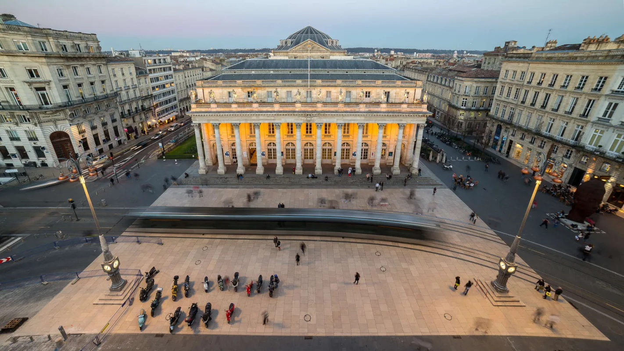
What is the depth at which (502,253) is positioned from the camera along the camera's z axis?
2867cm

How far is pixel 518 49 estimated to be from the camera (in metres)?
73.4

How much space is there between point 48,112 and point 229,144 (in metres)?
31.7

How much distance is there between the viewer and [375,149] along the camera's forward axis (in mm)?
46312

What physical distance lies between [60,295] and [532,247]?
155 feet

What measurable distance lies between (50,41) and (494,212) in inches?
2996

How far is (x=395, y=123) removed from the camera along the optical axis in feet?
149

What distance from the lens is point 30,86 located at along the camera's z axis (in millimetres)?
44344

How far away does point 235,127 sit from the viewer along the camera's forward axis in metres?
42.9

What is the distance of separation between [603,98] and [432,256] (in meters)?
35.1

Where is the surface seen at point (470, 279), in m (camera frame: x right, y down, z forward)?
(14.98, 9.87, 25.00)

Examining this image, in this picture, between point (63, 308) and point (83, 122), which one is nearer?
point (63, 308)

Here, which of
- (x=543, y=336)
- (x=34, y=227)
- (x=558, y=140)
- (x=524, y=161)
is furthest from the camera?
(x=524, y=161)

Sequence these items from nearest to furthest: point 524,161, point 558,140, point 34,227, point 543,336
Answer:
point 543,336 → point 34,227 → point 558,140 → point 524,161

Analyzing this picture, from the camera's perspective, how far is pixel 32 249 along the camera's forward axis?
27938mm

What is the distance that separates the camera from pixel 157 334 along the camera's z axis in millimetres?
19734

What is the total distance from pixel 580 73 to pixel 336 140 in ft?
124

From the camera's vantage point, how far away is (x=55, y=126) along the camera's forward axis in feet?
158

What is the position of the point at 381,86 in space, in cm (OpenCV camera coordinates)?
(1140, -1454, 4300)

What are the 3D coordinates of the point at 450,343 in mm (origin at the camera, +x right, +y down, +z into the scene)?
(10030, 12231, 19188)

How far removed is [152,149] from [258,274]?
4964cm

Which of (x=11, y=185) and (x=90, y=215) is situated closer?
(x=90, y=215)
